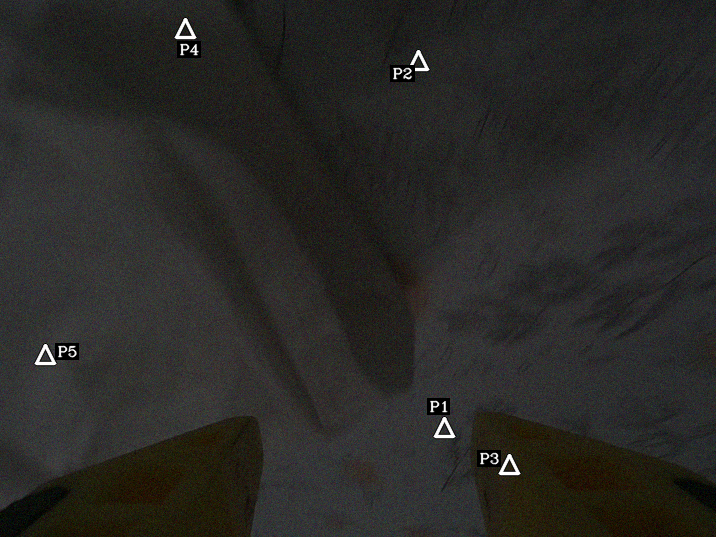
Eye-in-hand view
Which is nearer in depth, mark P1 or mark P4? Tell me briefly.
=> Should be mark P4.
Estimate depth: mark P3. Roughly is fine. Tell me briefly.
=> Maybe 7cm.
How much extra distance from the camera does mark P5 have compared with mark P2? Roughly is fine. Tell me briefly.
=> 6cm farther.
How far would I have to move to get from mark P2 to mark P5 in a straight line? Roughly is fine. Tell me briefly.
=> I'd say 18cm.
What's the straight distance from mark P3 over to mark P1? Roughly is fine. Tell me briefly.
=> Best guess: 10cm.
